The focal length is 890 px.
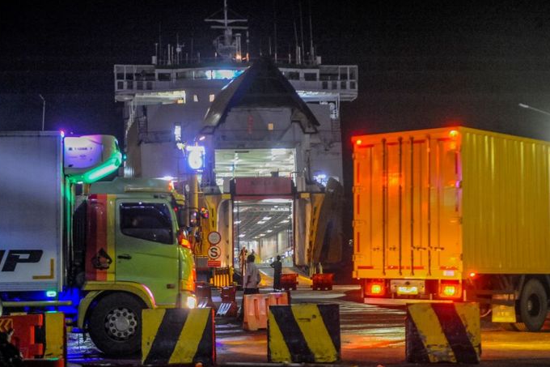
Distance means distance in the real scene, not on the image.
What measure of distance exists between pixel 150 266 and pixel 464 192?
6.01 meters

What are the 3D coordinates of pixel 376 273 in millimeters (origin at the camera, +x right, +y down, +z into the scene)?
(1978, 1750, 17295)

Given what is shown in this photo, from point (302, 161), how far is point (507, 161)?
92.8 ft

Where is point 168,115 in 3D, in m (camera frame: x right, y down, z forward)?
(-6.08, -3.88, 50.61)

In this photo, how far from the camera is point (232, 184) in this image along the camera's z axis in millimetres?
39170

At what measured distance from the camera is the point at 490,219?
1671 cm

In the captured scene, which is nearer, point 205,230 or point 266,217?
point 205,230

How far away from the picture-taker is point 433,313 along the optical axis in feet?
39.3

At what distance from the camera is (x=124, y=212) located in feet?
45.5

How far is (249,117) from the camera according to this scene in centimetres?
4541

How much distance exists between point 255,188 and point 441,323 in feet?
90.1

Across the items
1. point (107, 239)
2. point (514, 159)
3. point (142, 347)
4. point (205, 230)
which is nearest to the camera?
point (142, 347)

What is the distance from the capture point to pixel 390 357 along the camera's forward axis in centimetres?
1291

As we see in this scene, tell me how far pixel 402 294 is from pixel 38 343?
7750mm

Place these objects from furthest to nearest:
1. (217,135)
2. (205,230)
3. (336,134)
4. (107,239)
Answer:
(336,134), (217,135), (205,230), (107,239)

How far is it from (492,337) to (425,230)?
7.52ft

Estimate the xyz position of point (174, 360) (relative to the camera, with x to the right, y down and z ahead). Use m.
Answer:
(-1.32, 2.31, 11.61)

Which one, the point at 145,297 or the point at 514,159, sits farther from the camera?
the point at 514,159

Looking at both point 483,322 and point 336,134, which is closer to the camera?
point 483,322

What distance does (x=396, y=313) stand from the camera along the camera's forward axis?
879 inches

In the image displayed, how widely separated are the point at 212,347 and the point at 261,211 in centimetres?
3256

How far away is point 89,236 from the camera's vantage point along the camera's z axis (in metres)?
13.8

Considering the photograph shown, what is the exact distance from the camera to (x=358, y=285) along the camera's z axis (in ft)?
130
